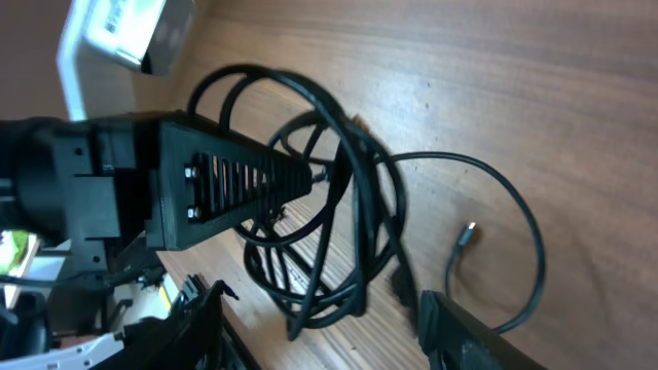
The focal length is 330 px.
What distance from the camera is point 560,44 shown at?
1.062 feet

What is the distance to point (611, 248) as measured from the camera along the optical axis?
27.1 cm

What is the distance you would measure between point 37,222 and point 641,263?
399mm

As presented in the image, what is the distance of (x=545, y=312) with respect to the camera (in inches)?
11.38

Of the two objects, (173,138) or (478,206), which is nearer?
(173,138)

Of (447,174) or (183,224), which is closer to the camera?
(183,224)

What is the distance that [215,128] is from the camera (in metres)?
0.176

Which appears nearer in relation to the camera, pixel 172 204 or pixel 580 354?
pixel 172 204

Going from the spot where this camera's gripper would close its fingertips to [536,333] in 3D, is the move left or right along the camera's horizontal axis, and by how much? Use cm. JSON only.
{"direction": "right", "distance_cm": 18.5}

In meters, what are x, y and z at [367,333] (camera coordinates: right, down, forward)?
(0.049, 0.174, 0.386)

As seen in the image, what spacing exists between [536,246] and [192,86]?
73.5cm

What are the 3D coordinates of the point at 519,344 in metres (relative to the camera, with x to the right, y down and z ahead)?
(0.174, 0.144, 0.296)

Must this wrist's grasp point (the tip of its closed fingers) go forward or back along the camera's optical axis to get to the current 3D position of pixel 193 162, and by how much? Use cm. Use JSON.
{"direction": "forward", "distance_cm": 6.8}

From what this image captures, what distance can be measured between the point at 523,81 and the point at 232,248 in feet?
1.558

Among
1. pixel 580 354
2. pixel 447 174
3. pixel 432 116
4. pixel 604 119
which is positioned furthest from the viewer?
pixel 432 116

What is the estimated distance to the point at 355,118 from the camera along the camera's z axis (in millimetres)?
459

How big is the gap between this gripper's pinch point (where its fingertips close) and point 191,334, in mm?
36

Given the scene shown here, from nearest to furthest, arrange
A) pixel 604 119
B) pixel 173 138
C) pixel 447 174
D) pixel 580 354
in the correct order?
1. pixel 173 138
2. pixel 580 354
3. pixel 604 119
4. pixel 447 174

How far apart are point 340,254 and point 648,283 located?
28.9cm

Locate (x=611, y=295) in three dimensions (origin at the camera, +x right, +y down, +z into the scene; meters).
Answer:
(0.230, 0.090, 0.266)

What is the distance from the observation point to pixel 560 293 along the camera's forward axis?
28.5 centimetres

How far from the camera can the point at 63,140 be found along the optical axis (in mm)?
125

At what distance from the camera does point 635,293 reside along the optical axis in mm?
258

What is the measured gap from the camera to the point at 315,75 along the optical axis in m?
0.525

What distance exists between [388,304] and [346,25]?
1.316 ft

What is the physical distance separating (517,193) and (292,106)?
1.161 feet

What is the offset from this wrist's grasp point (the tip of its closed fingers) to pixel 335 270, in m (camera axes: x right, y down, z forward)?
(0.013, 0.077, 0.335)
